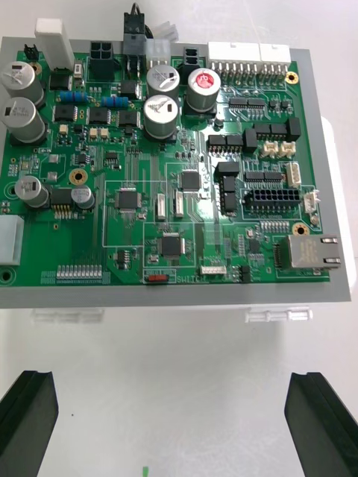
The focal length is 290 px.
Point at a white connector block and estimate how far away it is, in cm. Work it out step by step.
Pixel: (54, 40)
Edges: (42, 49), (69, 39)
Apparent span = sqrt((69 - 42)^2 + (49 - 39)^2) = 29 px
Actual span ≈ 1.5 cm
Distance = focal length * actual span / apparent span = 290 * 1.5 / 29 = 15.0 cm
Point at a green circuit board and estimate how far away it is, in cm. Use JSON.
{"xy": [104, 244], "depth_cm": 14.7}
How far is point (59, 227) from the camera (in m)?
0.148
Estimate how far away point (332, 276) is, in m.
0.152
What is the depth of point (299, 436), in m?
0.095
